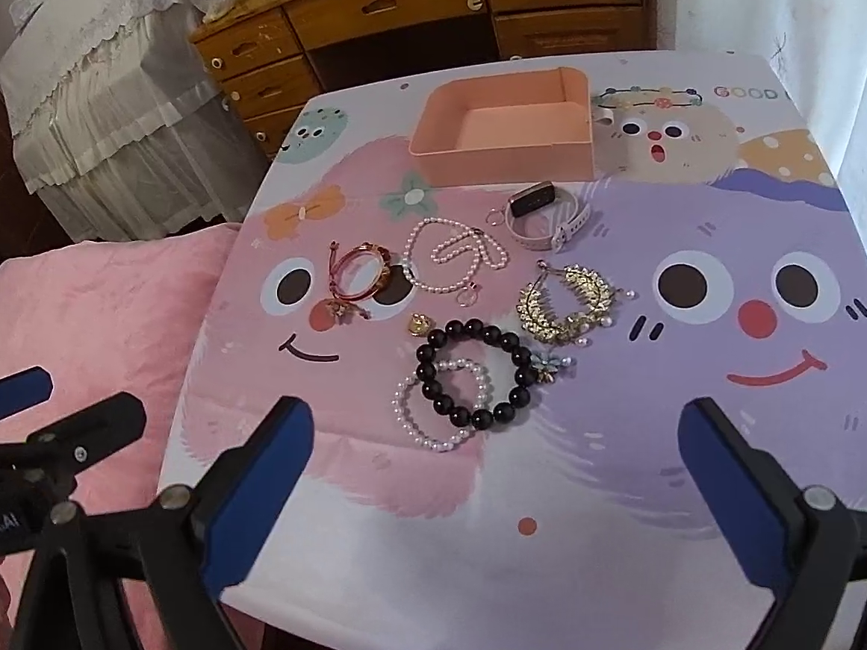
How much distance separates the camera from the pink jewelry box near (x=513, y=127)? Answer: I'd estimate 19.0 in.
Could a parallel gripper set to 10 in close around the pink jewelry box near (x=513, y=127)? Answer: Yes
